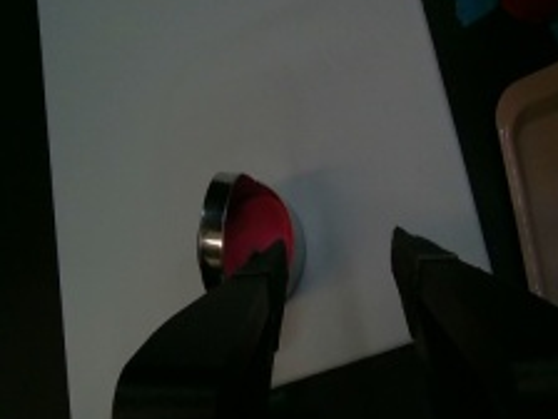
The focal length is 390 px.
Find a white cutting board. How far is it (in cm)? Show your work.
Pixel: (282, 41)
Opposite edges: (54, 169), (453, 136)
Size in the image = √((453 − 54)² + (169 − 136)²) = 400 px
True size ≈ 27.0 cm
Depth = focal length × true size / size in the image = 390 × 27.0 / 400 = 26.3 cm
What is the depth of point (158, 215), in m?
0.254
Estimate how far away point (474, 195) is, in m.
0.224
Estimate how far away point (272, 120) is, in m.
0.248
